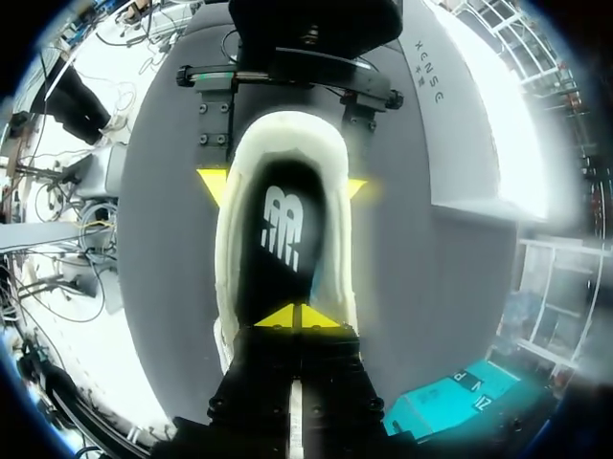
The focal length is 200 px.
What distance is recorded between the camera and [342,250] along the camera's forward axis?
98 millimetres

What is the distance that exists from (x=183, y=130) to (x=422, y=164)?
0.905 ft

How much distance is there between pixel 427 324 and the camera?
21.8 centimetres

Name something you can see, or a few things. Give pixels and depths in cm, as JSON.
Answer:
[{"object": "insole", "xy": [281, 229], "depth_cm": 14.0}]

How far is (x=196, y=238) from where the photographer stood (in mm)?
177

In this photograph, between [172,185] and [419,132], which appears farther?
[419,132]

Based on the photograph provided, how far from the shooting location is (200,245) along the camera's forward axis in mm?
178

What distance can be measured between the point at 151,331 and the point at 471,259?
1.480 feet

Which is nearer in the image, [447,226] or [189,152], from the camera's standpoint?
[189,152]

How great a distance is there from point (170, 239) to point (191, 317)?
0.086 metres

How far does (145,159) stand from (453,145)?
13.36 inches

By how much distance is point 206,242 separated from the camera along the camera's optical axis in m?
0.178

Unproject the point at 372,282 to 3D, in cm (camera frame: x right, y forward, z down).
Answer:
(7.7, 20.1, 5.5)

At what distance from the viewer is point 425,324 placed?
217 millimetres

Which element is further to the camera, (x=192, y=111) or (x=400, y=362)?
(x=400, y=362)

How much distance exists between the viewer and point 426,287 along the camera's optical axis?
0.697 feet

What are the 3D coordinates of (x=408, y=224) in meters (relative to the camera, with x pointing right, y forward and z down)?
(0.121, 0.204, -0.007)

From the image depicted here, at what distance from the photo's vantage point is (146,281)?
0.171 metres
